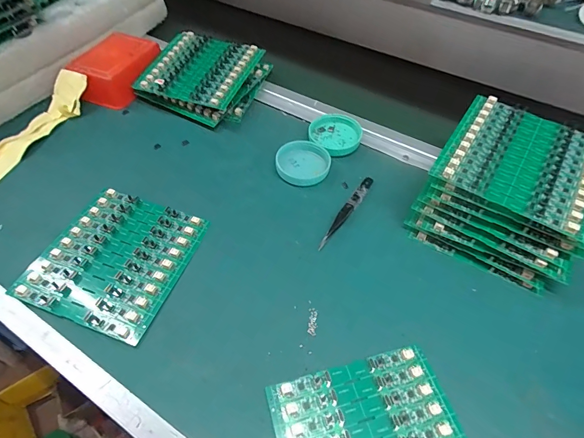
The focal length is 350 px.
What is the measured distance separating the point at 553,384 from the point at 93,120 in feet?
1.90

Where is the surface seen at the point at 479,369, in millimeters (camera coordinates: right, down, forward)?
(157, 126, 301)

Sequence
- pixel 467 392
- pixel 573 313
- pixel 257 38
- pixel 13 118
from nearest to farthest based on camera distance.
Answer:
pixel 467 392 → pixel 573 313 → pixel 13 118 → pixel 257 38

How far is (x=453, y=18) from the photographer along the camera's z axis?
54.2cm

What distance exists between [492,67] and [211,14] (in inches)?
19.70

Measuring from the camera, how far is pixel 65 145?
1.480ft

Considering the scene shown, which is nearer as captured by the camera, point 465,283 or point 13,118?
point 465,283

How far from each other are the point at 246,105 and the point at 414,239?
29.4cm

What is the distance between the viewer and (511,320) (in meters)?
0.33

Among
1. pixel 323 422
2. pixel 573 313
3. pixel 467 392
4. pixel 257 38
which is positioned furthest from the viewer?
pixel 257 38

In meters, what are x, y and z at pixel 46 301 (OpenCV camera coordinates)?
(-0.218, 0.073, 0.310)

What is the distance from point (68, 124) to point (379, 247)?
434 mm

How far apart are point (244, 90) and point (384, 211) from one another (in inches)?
10.43

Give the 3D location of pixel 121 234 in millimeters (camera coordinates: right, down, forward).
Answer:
(-177, 16, 363)

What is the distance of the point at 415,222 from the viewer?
1.209ft

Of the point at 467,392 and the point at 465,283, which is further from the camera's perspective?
the point at 465,283

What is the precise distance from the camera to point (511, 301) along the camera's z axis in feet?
1.10

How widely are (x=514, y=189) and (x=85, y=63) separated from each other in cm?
55.3

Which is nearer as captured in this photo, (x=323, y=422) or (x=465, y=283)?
(x=323, y=422)

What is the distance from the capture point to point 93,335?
0.30m

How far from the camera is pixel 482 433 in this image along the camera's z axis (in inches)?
10.77

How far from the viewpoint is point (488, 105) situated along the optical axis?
0.38 m

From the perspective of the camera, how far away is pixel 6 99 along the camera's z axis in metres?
0.46
